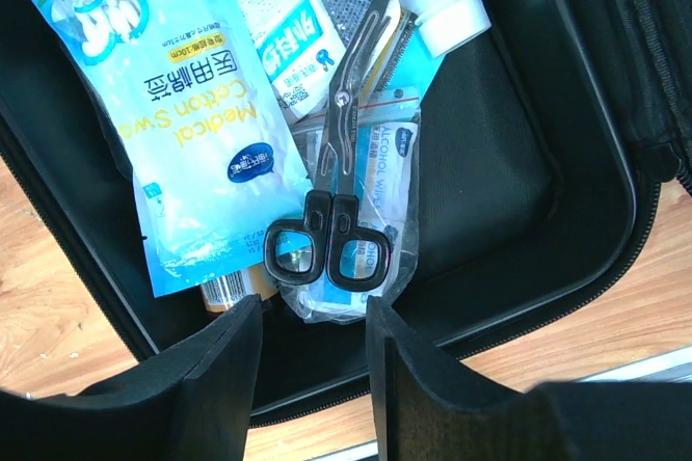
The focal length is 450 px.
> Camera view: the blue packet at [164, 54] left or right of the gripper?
Left.
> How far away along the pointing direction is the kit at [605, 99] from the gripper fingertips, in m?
0.063 m.
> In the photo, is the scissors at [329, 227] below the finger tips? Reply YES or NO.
NO.
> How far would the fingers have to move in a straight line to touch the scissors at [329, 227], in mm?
71 mm.
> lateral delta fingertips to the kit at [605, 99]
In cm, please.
Right: 10.5 cm.
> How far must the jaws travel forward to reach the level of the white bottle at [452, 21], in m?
0.118 m.
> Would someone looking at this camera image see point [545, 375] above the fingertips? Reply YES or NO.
NO.
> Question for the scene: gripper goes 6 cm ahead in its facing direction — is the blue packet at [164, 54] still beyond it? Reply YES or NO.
YES.
